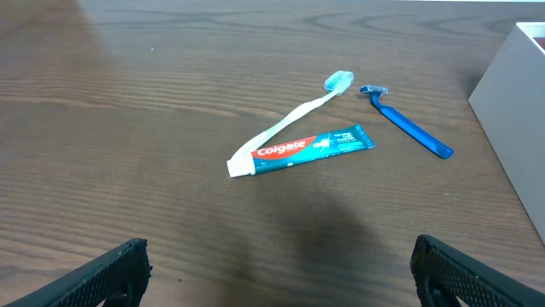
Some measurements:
Which one's closer to the fingers, the blue razor or the Colgate toothpaste tube? Return JSON. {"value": "Colgate toothpaste tube"}
Distance from the end of the fingers to the pale green toothbrush, please. Measure in centimetres. Return JSON. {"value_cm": 22.8}
